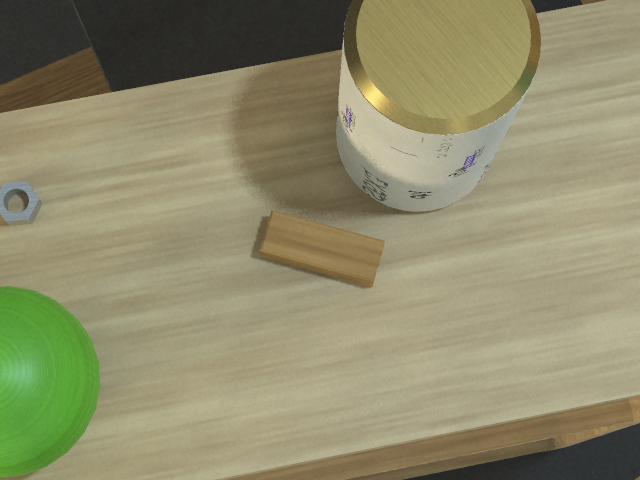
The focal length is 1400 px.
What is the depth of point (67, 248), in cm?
57.1
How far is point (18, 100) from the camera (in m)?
1.253
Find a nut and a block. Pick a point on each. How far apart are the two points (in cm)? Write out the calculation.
Nut: pixel (30, 209), depth ≈ 56.6 cm
Block: pixel (322, 248), depth ≈ 56.0 cm
Gap across the image ≈ 11.9 cm
Depth gap = 56.6 - 56.0 = 0.6 cm
Straight-line distance = √(gap across the image² + depth gap²) = √(11.9² + 0.6²) = 11.9 cm
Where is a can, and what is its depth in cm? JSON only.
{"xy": [431, 94], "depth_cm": 45.9}
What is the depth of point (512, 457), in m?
1.191
